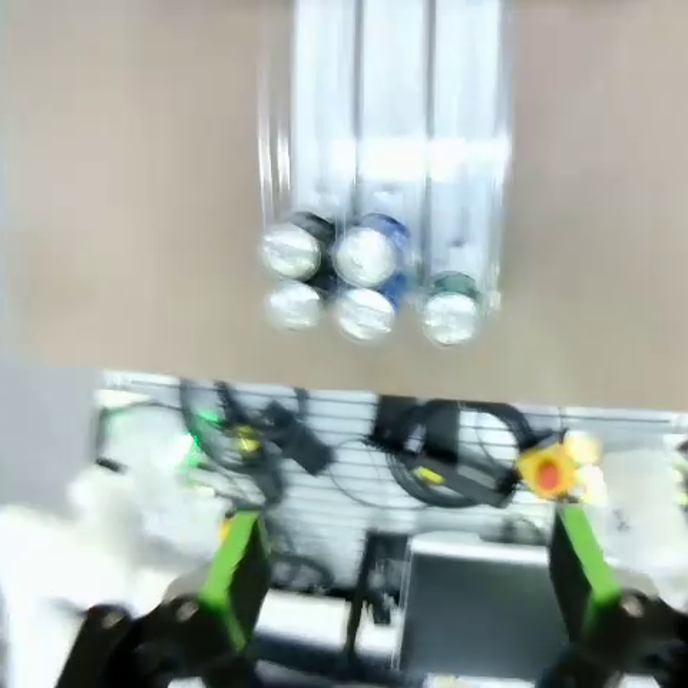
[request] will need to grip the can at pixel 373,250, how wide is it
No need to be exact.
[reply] Approx. 54 millimeters.
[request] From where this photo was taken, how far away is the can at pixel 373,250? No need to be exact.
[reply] Approx. 429 millimeters.
